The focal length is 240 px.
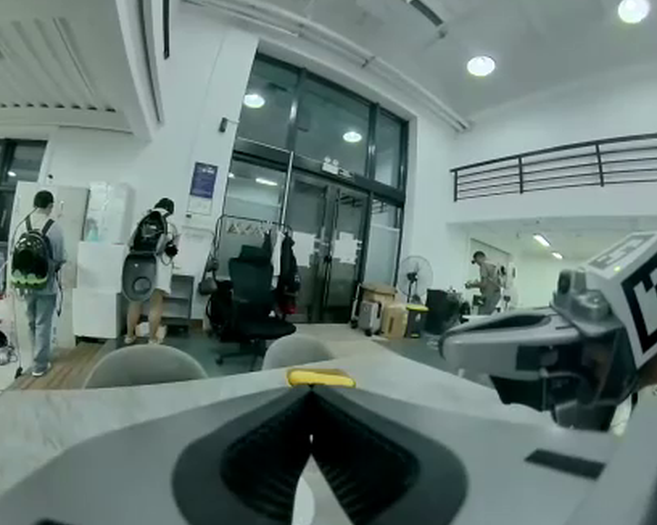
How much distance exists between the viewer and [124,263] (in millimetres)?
1621

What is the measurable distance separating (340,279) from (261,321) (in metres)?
2.047

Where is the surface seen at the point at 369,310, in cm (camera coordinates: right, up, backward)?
(63.5, -72.9, -369.6)

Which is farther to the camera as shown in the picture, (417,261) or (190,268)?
(417,261)

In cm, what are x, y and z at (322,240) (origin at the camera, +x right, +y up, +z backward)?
(-8.8, 34.9, -387.8)

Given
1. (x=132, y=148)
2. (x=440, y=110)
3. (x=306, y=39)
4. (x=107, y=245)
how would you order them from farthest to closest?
(x=440, y=110) → (x=306, y=39) → (x=132, y=148) → (x=107, y=245)

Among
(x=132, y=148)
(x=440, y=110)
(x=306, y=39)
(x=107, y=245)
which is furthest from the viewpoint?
(x=440, y=110)

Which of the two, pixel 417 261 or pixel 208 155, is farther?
pixel 417 261

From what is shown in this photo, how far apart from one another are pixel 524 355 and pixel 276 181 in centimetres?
363.9

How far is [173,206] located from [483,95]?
5977mm

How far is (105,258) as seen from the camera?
183.2 cm

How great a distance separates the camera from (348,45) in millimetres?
3189

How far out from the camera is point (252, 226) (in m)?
3.043

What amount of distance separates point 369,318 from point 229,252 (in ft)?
7.428

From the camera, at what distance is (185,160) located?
2570 mm

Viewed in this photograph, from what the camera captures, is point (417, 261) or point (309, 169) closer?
point (309, 169)

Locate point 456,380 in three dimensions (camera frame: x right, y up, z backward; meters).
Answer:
(0.422, -0.382, -0.709)

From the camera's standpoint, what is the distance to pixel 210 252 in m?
2.788

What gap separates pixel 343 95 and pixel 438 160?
2.419m

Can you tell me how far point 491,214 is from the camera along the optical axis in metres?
4.229

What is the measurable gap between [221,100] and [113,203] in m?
1.947

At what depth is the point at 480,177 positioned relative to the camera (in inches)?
178.80

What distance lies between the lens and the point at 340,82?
3.868 m
